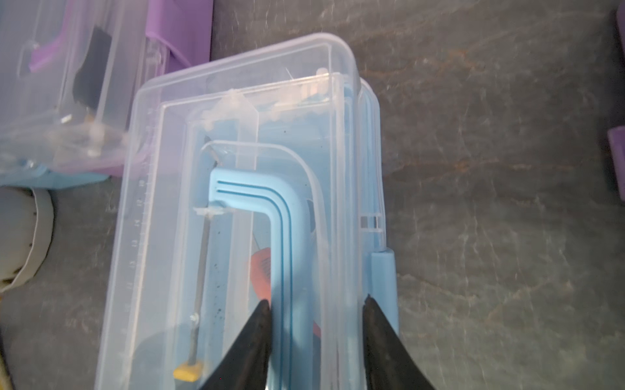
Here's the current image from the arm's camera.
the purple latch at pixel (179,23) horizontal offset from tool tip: 141 mm left
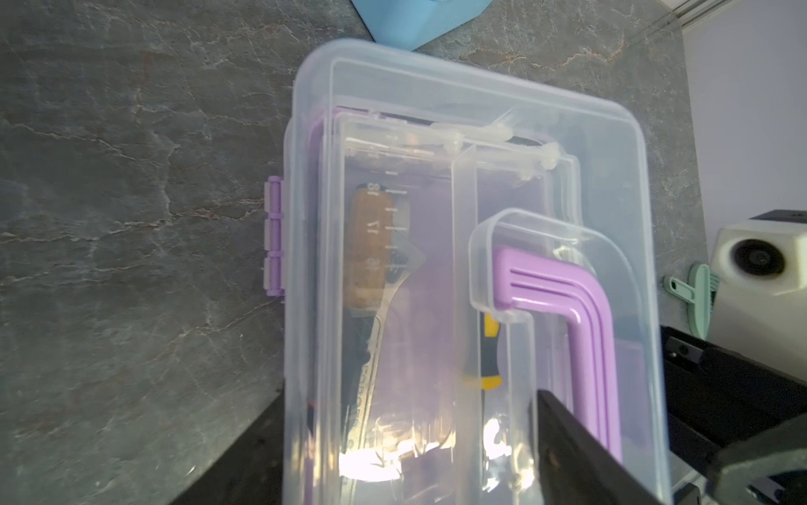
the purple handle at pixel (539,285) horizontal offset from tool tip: 49 mm right
